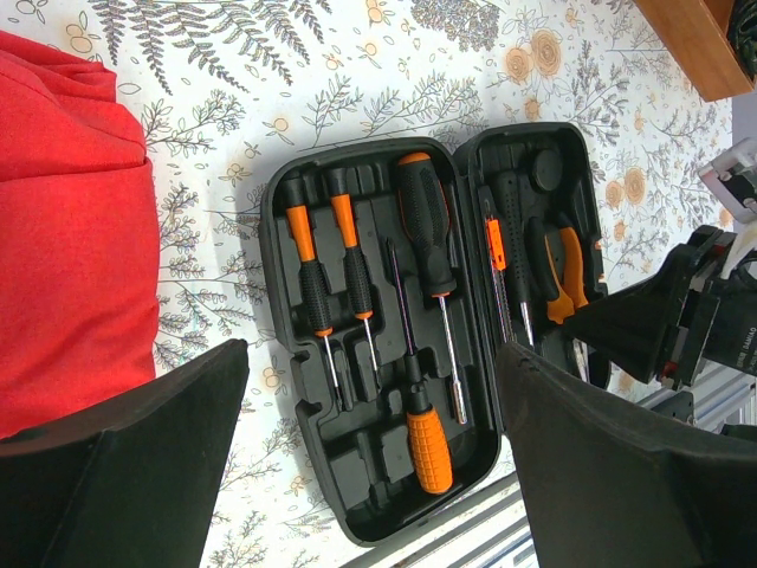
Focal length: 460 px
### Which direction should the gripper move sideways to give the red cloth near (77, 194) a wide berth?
Right

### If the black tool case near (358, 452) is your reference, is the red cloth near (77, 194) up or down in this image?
Up

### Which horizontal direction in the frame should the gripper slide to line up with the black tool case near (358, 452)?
Left

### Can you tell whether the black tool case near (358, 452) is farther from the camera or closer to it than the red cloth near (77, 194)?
Farther

